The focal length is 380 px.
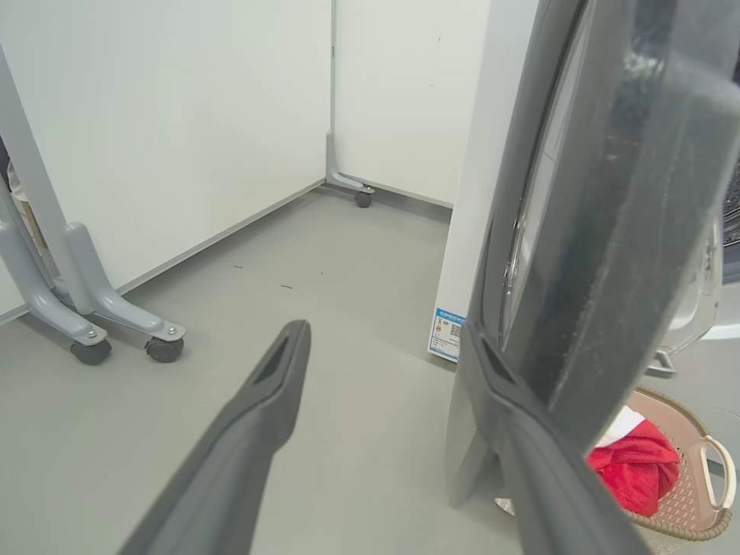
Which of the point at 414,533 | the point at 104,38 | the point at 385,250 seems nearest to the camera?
the point at 414,533

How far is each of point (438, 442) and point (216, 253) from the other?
0.714 meters

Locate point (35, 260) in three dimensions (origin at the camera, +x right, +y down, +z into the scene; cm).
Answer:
(-62.3, -3.2, 72.2)

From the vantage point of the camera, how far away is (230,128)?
0.934 meters

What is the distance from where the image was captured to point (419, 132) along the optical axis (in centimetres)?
115.4

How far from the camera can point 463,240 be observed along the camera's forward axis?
60.8cm

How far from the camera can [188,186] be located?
87.6cm

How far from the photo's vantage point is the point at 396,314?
31.94 inches

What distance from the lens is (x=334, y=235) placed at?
43.28 inches

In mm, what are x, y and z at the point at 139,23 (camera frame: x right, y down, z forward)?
(-404, -446, 683)

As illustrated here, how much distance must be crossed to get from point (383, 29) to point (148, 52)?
64.1cm

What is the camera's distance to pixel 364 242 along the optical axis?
1084 millimetres

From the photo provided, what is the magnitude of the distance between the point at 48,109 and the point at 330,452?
67.9cm

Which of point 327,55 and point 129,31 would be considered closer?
point 129,31

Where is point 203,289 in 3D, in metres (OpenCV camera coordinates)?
(-0.364, 0.027, 0.849)

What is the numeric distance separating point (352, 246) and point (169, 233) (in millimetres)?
442

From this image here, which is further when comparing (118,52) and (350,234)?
(350,234)

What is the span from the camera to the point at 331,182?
1361 mm

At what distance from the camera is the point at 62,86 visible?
0.610 meters

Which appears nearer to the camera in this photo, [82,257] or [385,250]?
[82,257]

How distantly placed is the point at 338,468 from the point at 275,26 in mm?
1010

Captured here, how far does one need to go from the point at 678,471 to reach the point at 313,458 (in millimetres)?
486

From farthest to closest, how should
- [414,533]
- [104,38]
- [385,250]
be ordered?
[385,250] > [104,38] > [414,533]
